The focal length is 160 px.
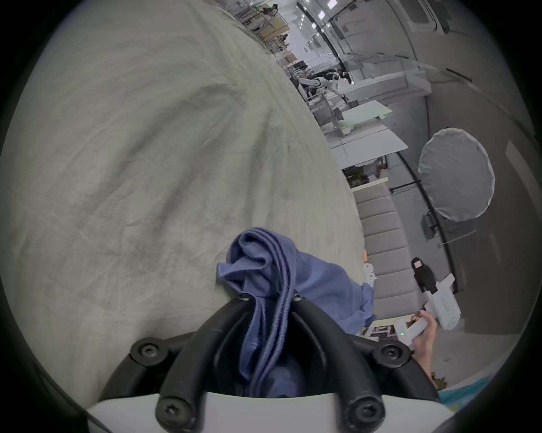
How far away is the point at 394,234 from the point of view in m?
0.96

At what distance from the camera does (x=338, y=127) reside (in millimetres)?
3455

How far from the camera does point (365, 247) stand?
106.3 centimetres

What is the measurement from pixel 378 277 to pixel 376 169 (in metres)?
4.18

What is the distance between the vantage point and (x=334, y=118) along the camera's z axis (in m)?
3.41

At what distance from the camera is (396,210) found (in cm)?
103.2

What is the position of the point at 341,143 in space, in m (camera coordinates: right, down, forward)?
(1.630, -1.716, 3.282)

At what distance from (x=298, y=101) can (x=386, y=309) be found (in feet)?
4.15

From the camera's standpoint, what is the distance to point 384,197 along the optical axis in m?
1.14

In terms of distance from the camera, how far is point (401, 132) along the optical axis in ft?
16.75

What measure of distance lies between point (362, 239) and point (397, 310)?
56.2 cm

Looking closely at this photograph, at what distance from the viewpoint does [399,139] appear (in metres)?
2.23

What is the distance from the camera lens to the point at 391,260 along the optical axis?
2.945 feet

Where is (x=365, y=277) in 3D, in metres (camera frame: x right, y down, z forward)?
(0.549, 0.353, 0.794)

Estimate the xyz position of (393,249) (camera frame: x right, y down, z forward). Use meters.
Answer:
(0.876, 0.227, 0.920)
